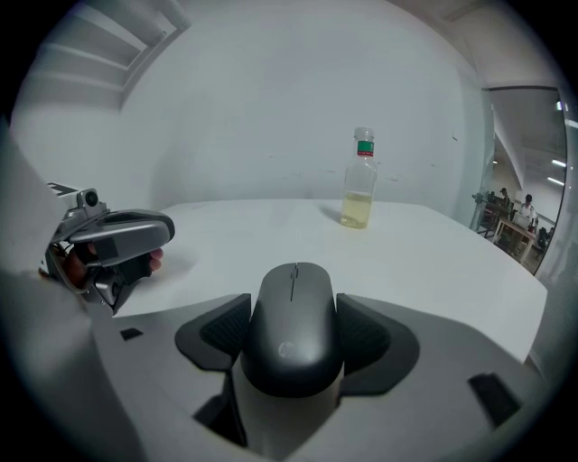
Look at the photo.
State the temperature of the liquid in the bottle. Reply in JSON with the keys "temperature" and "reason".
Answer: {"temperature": null, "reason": "The photo can't show how warm or cold the liquid is."}
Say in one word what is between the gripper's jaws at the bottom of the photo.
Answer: Mouse
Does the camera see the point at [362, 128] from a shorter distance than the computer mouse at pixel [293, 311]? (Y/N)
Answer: N.
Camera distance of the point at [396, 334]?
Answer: 4 centimeters.
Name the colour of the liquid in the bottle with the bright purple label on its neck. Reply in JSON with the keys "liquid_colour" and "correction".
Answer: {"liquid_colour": "pale yellow", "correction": "The label on the bottle's neck is green and red, not purple."}
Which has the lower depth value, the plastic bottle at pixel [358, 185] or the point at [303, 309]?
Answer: The point at [303, 309].
